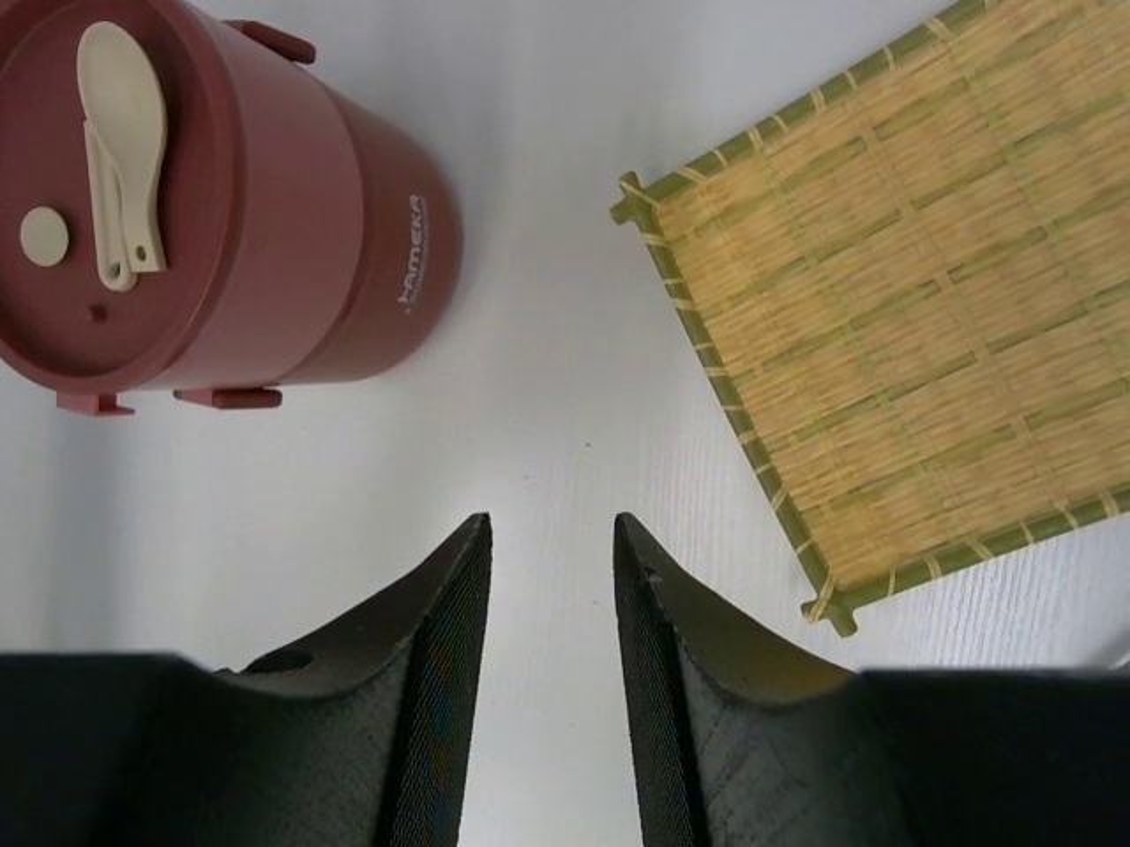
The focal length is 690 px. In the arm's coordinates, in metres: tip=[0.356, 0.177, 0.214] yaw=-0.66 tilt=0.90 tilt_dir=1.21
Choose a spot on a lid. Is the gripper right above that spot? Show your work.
Lid: at (76, 336)
Spot straight below the gripper: (694, 460)
Gap right in the picture ~ -0.201 m
Gap up in the picture ~ 0.050 m
Picture right, in the arm's axes = (cos(yaw), sin(yaw)) = (cos(-0.66), sin(-0.66)) = (0.790, -0.613)
Picture up, in the arm's axes = (-sin(yaw), cos(yaw)) = (0.613, 0.790)
Move = gap right * picture right + gap up * picture up = -0.201 * (0.790, -0.613) + 0.050 * (0.613, 0.790) = (-0.128, 0.163) m
Goal = tip + move = (0.356, 0.177) + (-0.128, 0.163) = (0.228, 0.340) m
Length of the move = sqrt((-0.128)**2 + 0.163**2) = 0.207 m
Lined up (within 0.02 m)? 0.207 >= 0.02, so no
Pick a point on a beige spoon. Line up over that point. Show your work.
Beige spoon: at (119, 89)
Spot straight below the gripper: (694, 460)
Gap right in the picture ~ -0.159 m
Gap up in the picture ~ 0.126 m
Picture right, in the arm's axes = (cos(yaw), sin(yaw)) = (cos(-0.66), sin(-0.66)) = (0.790, -0.613)
Picture up, in the arm's axes = (-sin(yaw), cos(yaw)) = (0.613, 0.790)
Move = gap right * picture right + gap up * picture up = -0.159 * (0.790, -0.613) + 0.126 * (0.613, 0.790) = (-0.048, 0.197) m
Goal = tip + move = (0.356, 0.177) + (-0.048, 0.197) = (0.308, 0.374) m
Length of the move = sqrt((-0.048)**2 + 0.197**2) = 0.203 m
Lined up already (within 0.02 m)? 0.203 >= 0.02, so no
